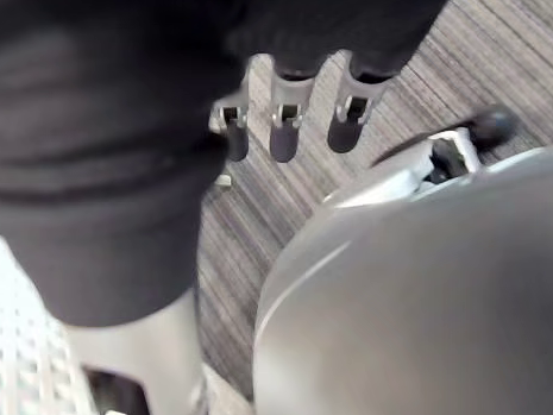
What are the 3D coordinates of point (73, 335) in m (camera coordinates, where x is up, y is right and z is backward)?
(-0.022, -0.035, -0.061)

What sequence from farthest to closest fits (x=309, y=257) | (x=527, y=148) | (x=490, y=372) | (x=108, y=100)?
(x=527, y=148)
(x=309, y=257)
(x=490, y=372)
(x=108, y=100)

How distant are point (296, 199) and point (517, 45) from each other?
1.254 ft

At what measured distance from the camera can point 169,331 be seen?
6.7 cm

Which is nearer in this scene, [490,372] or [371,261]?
[490,372]

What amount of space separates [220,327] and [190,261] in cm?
67.3

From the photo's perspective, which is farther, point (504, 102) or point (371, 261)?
point (504, 102)

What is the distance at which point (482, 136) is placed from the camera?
52.6 centimetres

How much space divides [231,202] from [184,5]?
2.090 feet

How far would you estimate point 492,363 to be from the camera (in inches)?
2.61

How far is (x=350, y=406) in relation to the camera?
0.074 metres

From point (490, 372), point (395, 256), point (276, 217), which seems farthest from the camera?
point (276, 217)

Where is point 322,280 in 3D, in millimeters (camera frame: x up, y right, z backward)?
(-19, 12, -98)

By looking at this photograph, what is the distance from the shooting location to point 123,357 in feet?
0.208

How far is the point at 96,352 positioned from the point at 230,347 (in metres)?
0.674

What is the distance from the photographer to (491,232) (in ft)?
0.266

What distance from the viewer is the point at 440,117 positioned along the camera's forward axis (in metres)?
0.545

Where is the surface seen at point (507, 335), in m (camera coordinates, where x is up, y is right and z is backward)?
(-0.023, 0.041, -0.068)

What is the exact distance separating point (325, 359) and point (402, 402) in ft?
0.061

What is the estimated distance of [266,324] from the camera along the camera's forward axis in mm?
100

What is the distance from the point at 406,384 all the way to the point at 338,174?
0.545 metres

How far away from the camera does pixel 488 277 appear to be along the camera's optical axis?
0.075 metres

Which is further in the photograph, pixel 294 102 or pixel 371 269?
pixel 294 102
